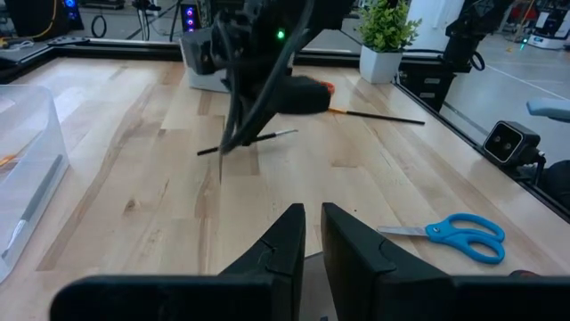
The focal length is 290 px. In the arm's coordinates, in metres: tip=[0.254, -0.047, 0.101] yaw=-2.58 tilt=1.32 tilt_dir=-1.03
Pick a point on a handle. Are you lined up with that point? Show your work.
Handle: at (440, 231)
Where the gripper would land, going straight down: below the image
Error right in the image ~ 0.139 m
Error up in the image ~ 0.101 m
Image right, in the arm's axes = (cos(yaw), sin(yaw)) = (cos(-2.58), sin(-2.58)) = (-0.846, -0.533)
Image up, in the arm's axes = (-sin(yaw), cos(yaw)) = (0.533, -0.846)
Move = error right * image right + error up * image up = 0.139 * (-0.846, -0.533) + 0.101 * (0.533, -0.846) = (-0.064, -0.160) m
Target = tip + move = (0.254, -0.047) + (-0.064, -0.160) = (0.190, -0.207) m
Length of the move = sqrt((-0.064)**2 + (-0.160)**2) = 0.172 m
Lined up (within 0.02 m)? 0.172 >= 0.02, so no
